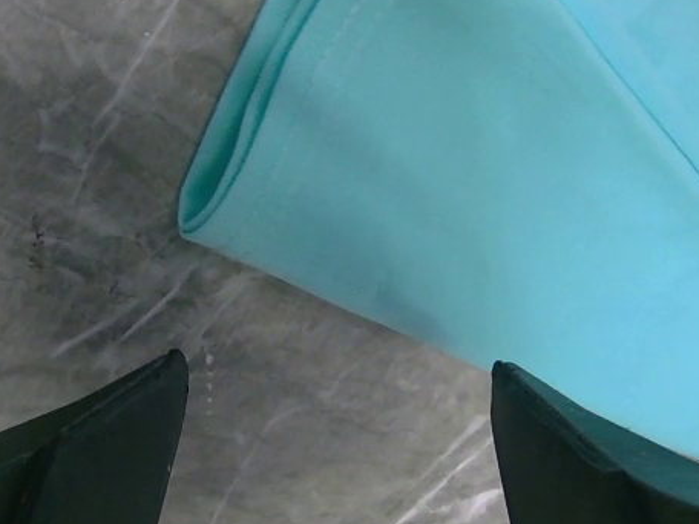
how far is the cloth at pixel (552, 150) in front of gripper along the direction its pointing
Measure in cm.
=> ~7.7 centimeters
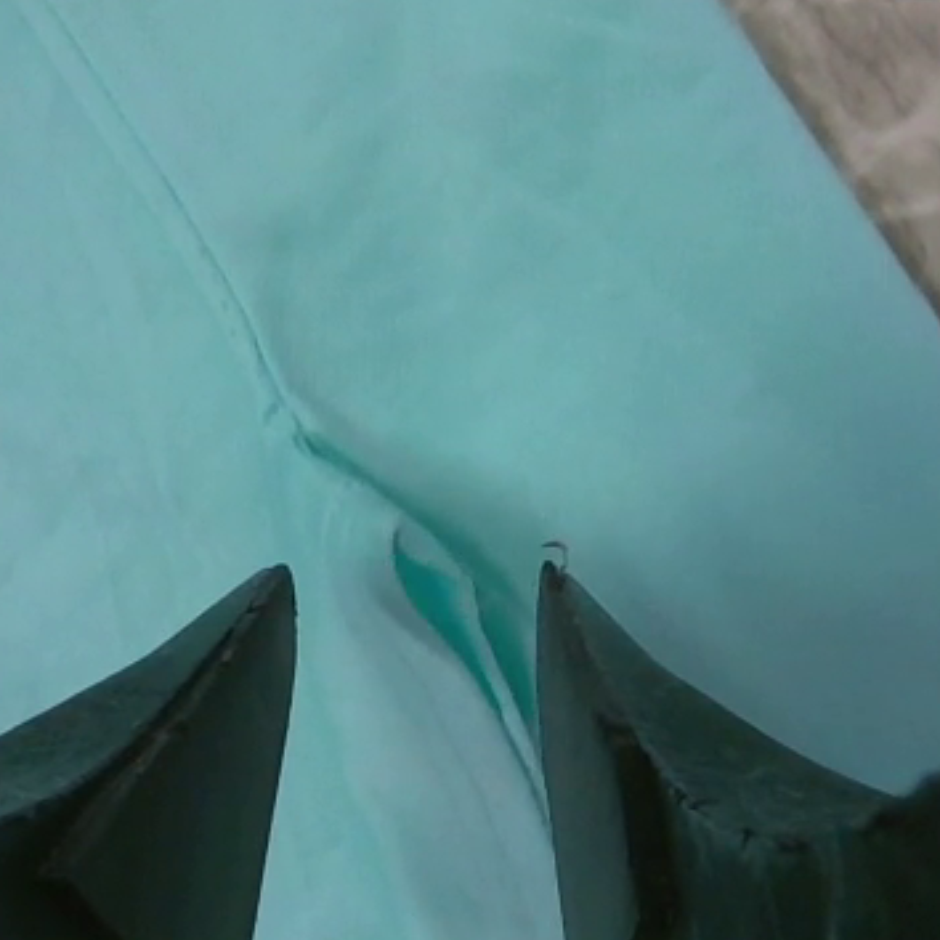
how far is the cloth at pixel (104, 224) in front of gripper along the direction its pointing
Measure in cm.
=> ~8.2 centimeters
